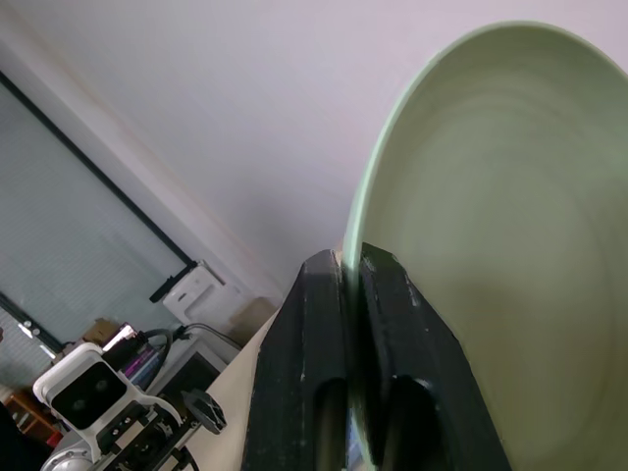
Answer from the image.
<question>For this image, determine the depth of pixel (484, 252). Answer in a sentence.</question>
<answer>Measured from the camera, pixel (484, 252) is 14.0 centimetres away.</answer>
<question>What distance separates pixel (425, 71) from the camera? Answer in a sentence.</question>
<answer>Along the camera's viewing axis, pixel (425, 71) is 10.2 centimetres out.</answer>
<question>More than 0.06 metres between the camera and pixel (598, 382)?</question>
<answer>Yes</answer>
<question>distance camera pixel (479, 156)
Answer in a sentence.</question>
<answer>Looking through the camera, pixel (479, 156) is about 14.1 centimetres away.</answer>
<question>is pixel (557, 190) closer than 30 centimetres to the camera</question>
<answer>Yes</answer>
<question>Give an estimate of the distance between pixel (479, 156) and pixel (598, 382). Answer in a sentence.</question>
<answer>The straight-line distance between pixel (479, 156) and pixel (598, 382) is 10.0 centimetres.</answer>
